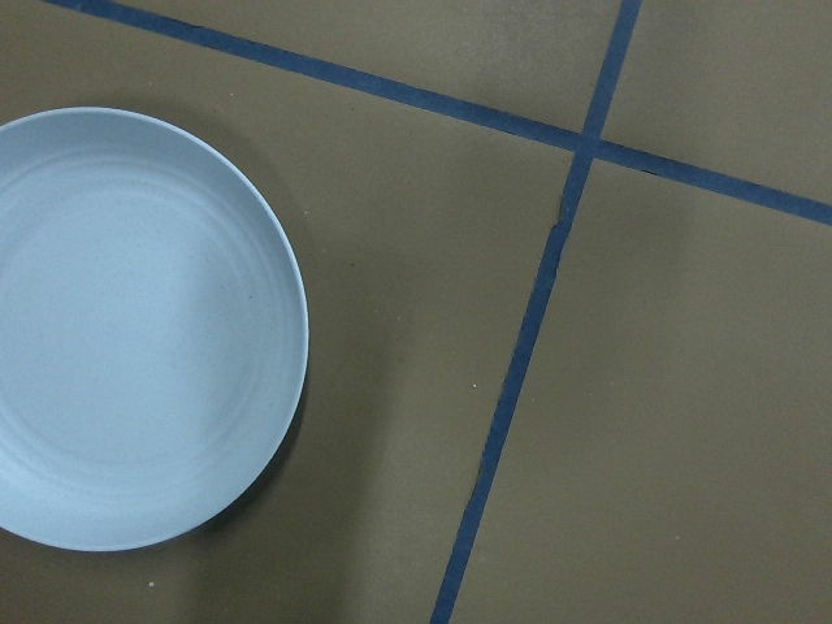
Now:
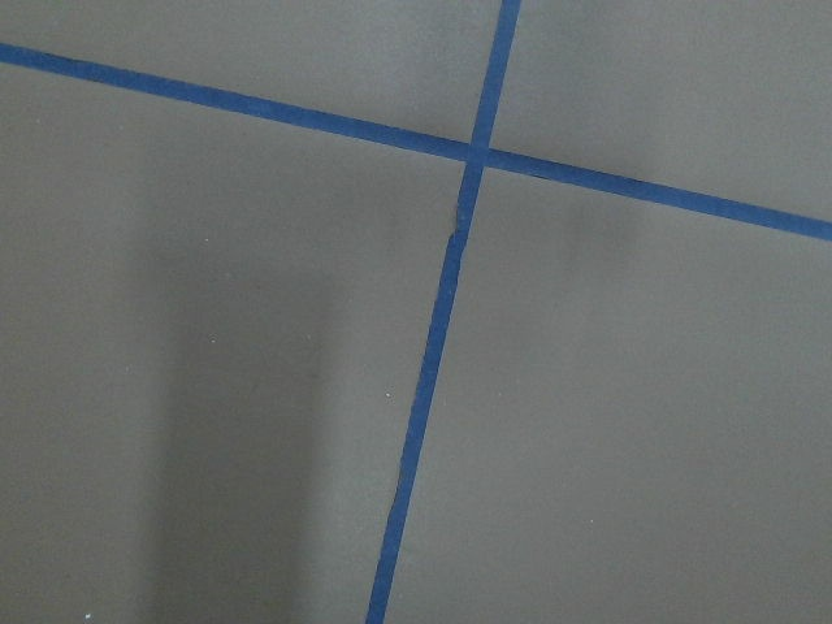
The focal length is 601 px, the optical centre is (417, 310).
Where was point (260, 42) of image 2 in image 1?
[376, 18]
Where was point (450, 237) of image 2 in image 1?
[552, 228]
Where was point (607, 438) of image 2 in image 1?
[701, 452]
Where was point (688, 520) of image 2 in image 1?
[780, 546]
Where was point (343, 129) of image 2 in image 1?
[452, 110]
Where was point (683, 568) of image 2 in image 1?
[771, 597]
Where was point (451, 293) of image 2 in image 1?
[549, 286]
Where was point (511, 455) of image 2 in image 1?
[597, 460]
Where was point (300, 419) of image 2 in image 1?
[383, 402]
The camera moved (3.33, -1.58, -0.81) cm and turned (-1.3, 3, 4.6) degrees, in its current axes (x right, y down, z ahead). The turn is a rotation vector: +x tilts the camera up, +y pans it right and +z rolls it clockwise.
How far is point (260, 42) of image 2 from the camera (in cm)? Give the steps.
In image 1: (376, 18)
Lens distortion: small
With the camera's turn undone = (376, 18) rotated by (1.3, -3, -4.6) degrees = (319, 5)
Shift in x = 319 - 260 = 59 px
Pixels from centre = 319 - 417 = -98 px
Depth = (focal length · move right - pixels from centre · move ahead) / shift = (601 · 3.33 - (-98) · (-0.81)) / 59 = (2001.33 - 79.38) / 59 = 1921.95 / 59 = 32.6 cm
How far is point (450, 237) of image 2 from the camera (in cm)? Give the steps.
In image 1: (552, 228)
Lens distortion: small
With the camera's turn undone = (552, 228) rotated by (1.3, -3, -4.6) degrees = (512, 206)
Shift in x = 512 - 450 = 62 px
Pixels from centre = 512 - 417 = 95 px
Depth = (focal length · move right - pixels from centre · move ahead) / shift = (601 · 3.33 - 95 · (-0.81)) / 62 = (2001.33 - (-76.95)) / 62 = 2078.28 / 62 = 33.5 cm
